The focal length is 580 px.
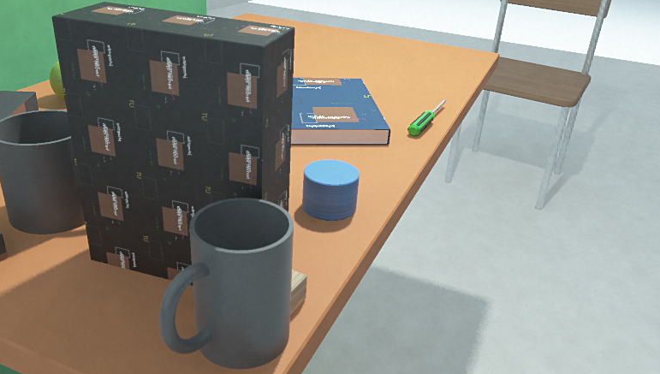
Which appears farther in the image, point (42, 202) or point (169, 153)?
point (42, 202)

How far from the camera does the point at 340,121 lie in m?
0.776

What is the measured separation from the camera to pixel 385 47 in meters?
1.209

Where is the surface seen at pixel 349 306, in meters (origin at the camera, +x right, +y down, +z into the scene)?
(0.058, 0.355, 1.725)

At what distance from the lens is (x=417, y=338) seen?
1626mm

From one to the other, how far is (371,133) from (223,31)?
385 mm

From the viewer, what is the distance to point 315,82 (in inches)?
35.83

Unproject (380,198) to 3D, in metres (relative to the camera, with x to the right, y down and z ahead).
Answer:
(0.056, 0.013, 0.642)

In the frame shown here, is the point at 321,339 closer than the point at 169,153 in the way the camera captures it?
No

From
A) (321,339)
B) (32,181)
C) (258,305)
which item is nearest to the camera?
(258,305)

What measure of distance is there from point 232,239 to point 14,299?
0.187m

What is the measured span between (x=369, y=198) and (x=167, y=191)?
255mm

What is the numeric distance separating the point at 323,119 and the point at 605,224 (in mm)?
1831

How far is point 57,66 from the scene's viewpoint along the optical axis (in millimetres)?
801

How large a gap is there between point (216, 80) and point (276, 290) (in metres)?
0.148

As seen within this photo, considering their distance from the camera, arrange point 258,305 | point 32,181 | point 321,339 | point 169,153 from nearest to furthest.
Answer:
point 258,305 → point 169,153 → point 321,339 → point 32,181

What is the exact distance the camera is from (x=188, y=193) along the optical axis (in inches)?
17.56

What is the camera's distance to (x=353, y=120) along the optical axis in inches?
30.76

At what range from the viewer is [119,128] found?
0.437 metres

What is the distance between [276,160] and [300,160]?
27.1 centimetres

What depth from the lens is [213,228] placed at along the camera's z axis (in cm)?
42.2

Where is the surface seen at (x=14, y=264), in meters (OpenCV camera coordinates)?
(-0.273, 0.067, 0.500)
